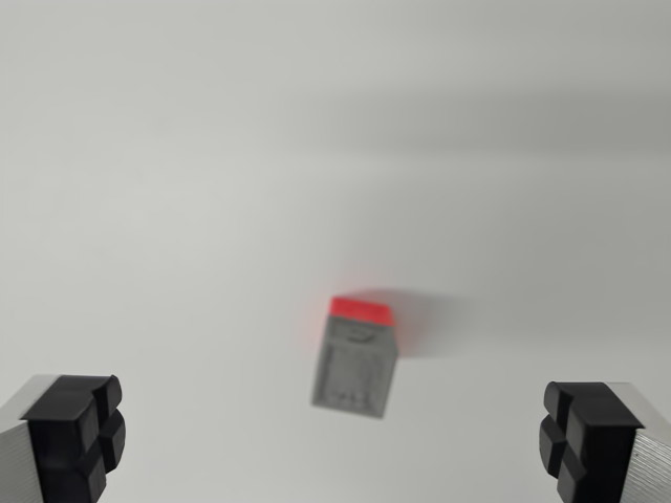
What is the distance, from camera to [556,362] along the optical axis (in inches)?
19.25

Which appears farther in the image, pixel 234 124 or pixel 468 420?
pixel 468 420

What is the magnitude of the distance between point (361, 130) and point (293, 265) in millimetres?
133

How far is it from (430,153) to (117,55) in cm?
27.3

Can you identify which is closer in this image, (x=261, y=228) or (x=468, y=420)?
(x=261, y=228)

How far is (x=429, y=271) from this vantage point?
0.475m

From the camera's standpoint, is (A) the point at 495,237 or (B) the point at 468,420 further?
(B) the point at 468,420

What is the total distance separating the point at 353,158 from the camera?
0.457m

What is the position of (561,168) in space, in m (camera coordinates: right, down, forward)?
(0.186, -0.073, 0.456)

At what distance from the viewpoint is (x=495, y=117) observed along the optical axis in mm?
448

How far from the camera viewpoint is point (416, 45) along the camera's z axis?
0.438 m

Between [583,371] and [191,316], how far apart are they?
1.190ft

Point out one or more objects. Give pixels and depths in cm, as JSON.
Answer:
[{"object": "grey cube", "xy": [355, 369], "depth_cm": 38.3}, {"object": "red cube", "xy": [362, 309], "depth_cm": 46.4}, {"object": "plain white tabletop", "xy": [209, 157], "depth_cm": 45.9}]

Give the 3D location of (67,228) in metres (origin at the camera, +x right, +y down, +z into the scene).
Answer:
(-0.244, -0.022, 0.473)

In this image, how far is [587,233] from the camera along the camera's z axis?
0.466 m

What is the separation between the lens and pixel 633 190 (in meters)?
0.458

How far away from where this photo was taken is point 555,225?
0.465 metres

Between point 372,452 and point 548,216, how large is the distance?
0.894 ft
